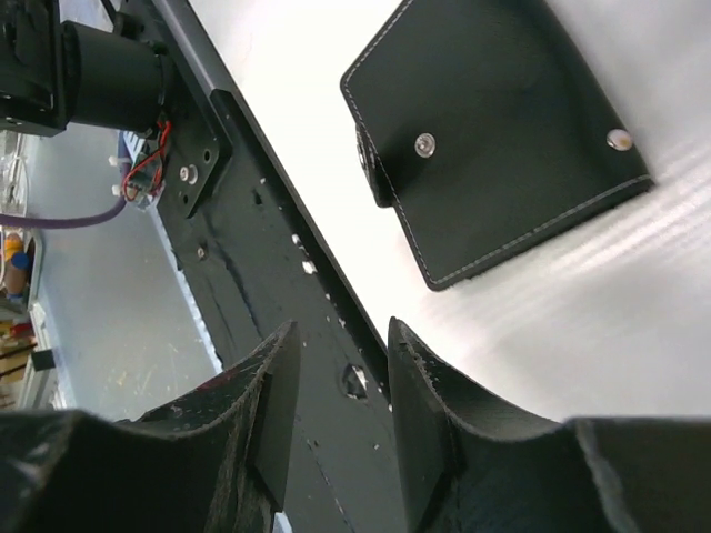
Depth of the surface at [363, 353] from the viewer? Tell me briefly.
The surface at [363, 353] appears at a camera distance of 8.3 in.

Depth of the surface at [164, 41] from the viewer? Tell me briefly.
The surface at [164, 41] appears at a camera distance of 11.8 in.

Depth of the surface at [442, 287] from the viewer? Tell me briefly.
The surface at [442, 287] appears at a camera distance of 6.5 in.

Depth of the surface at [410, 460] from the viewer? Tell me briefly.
The surface at [410, 460] appears at a camera distance of 3.7 in.

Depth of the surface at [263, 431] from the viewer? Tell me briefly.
The surface at [263, 431] appears at a camera distance of 3.2 in.

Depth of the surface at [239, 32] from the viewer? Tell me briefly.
The surface at [239, 32] appears at a camera distance of 10.4 in.

